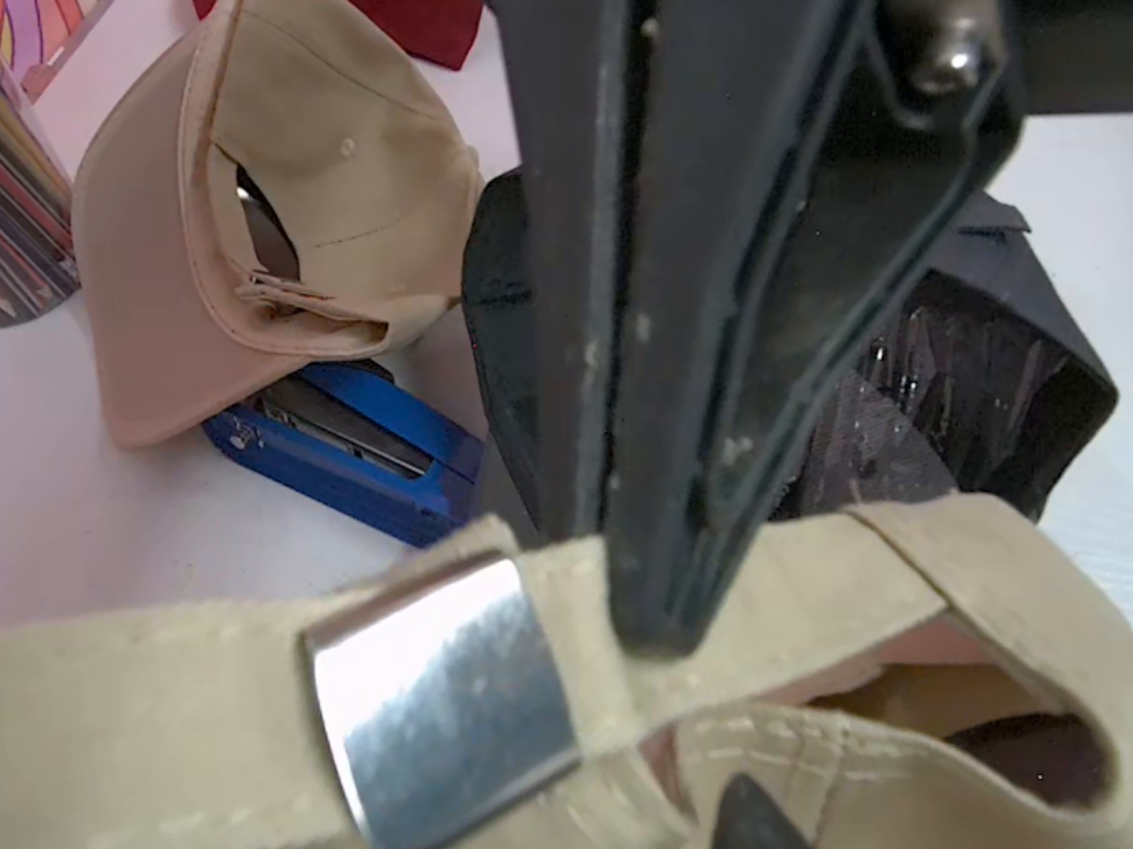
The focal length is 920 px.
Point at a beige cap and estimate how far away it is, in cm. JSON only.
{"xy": [283, 92], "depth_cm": 45.3}
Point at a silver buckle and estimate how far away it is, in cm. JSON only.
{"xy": [438, 678], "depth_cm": 7.5}
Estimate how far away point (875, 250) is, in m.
0.10
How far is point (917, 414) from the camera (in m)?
0.34
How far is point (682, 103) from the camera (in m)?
0.08
